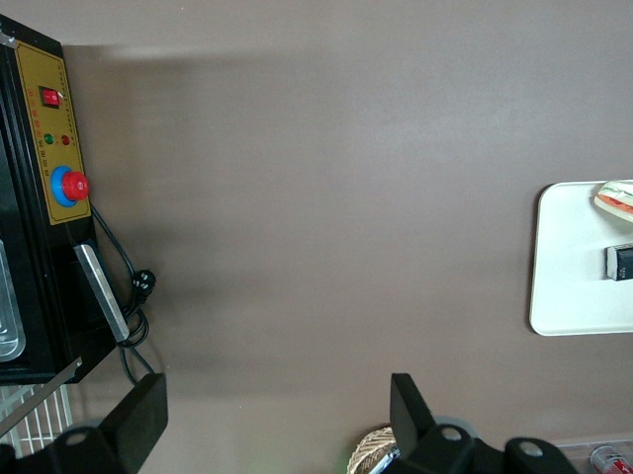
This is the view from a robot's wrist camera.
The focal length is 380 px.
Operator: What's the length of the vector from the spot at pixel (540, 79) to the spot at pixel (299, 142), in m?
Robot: About 0.369 m.
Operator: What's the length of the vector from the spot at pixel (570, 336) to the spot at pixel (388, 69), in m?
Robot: About 0.536 m.
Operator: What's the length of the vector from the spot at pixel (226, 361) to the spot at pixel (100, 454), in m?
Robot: About 0.595 m.
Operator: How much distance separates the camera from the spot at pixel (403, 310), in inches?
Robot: About 25.1 in from the camera.
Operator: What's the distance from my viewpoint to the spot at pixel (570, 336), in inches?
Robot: The camera is 25.6 in from the spot at pixel (570, 336).
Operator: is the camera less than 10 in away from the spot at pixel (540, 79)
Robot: no
